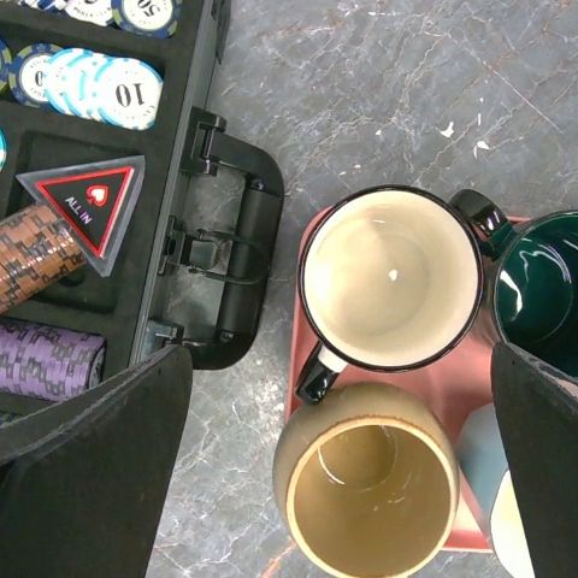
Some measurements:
**Question:** How far are the gripper fingertips from the tan cup at pixel <364, 458>? Tell me briefly.
**Answer:** 20.4 centimeters.

**Question:** How far are the gripper fingertips from the teal cup at pixel <576, 285>? Tell me briefly.
**Answer:** 23.8 centimeters.

